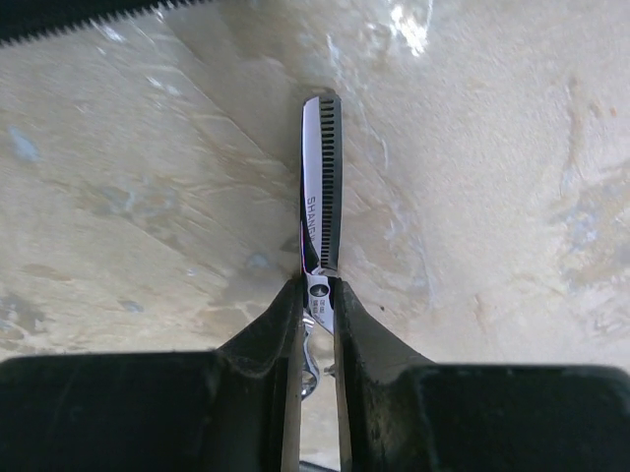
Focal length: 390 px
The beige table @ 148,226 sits 12.4 cm from the camera.
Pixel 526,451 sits 2.9 cm from the camera.
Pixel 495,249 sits 15.5 cm from the camera.
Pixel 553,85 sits 10.9 cm from the camera.
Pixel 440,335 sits 19.5 cm from the camera.
